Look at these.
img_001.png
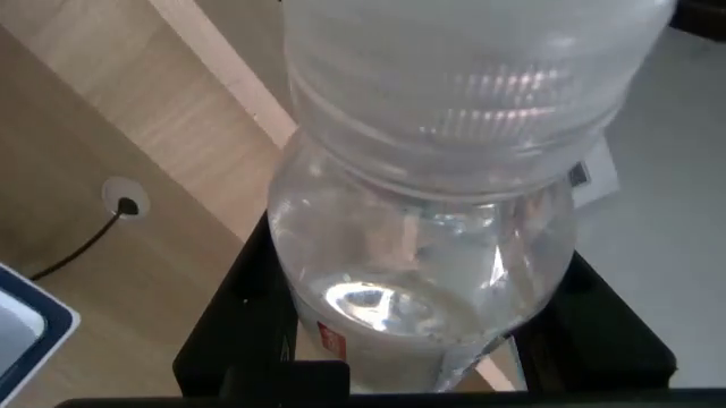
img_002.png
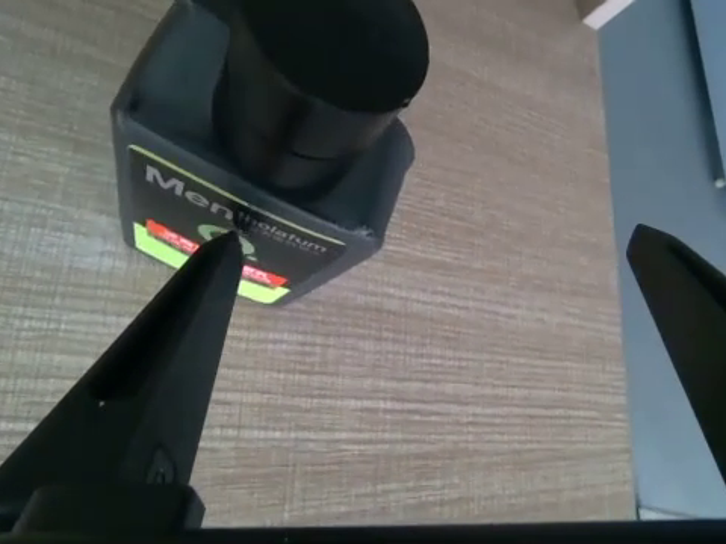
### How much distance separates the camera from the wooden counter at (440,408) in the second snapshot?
It's 21.6 cm away.

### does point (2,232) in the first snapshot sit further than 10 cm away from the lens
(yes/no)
Yes

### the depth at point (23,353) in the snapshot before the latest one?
Looks like 28.0 cm.

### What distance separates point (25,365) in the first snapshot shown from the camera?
About 27.5 cm.

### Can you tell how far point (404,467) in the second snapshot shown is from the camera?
Estimated at 20.4 cm.

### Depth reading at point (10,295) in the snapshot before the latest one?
The camera is 28.3 cm from point (10,295) in the snapshot before the latest one.

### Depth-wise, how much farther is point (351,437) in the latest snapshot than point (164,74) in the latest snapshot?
Just about 10.0 cm.

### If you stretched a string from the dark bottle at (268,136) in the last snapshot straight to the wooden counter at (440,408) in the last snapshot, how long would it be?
approx 16.4 cm

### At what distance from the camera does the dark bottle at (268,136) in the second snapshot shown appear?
The dark bottle at (268,136) in the second snapshot shown sits about 8.4 cm away.

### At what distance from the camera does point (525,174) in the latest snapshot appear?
About 26.4 cm.

